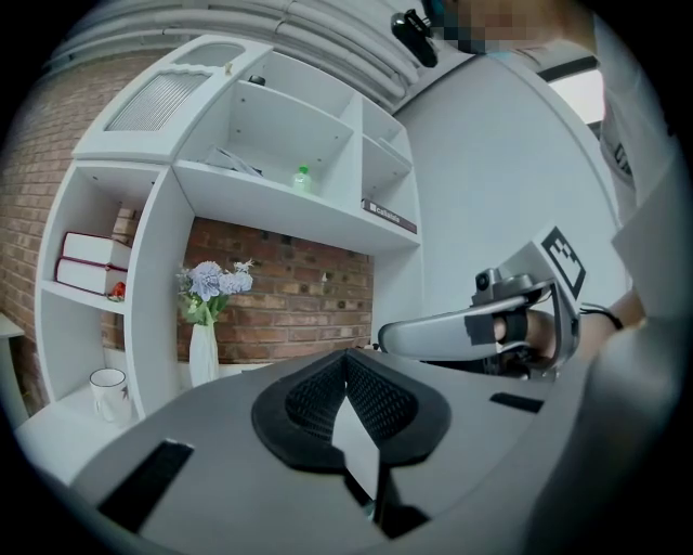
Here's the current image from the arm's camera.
- pixel (262, 256) z distance from camera: 541 millimeters.
- pixel (400, 203)/pixel (347, 139) farther from lens: Pixel (400, 203).
- pixel (400, 203) ↔ pixel (446, 378) distance: 675 millimeters.
- closer one (pixel (446, 378), pixel (271, 146)): Pixel (446, 378).
- distance camera to pixel (388, 249): 635 millimeters.
- depth to pixel (348, 224): 436 millimeters.
- point-to-point distance pixel (388, 249)–pixel (262, 256): 475 millimeters.
